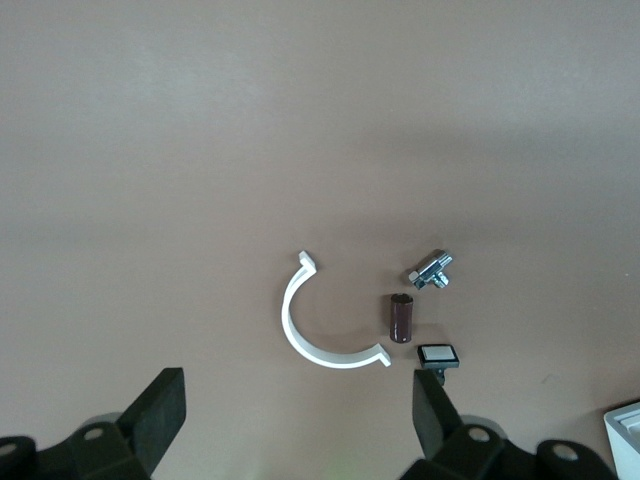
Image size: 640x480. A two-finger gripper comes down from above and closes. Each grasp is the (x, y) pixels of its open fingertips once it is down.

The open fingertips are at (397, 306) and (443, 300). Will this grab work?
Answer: No

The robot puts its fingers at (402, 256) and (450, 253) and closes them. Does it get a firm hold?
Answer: No

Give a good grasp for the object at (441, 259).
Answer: [[403, 283], [457, 255]]

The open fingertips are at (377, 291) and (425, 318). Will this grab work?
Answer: Yes

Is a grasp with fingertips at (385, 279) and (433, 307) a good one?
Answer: No

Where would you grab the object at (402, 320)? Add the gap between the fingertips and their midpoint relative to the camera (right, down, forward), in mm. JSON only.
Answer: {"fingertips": [[381, 315], [416, 315]], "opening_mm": 47, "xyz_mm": [104, 97, 529]}

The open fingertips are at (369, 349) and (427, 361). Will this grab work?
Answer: No

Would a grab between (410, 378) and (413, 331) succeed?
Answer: No

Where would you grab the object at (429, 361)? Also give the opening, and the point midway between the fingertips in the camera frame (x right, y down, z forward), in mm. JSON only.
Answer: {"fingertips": [[434, 372], [437, 339]], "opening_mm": 55, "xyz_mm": [160, 160, 549]}

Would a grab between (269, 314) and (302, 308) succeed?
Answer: Yes

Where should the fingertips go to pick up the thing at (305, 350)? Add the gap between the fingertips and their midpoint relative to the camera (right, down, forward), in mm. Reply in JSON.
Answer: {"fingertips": [[292, 355], [322, 336]], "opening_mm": 53, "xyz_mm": [-22, 143, 544]}

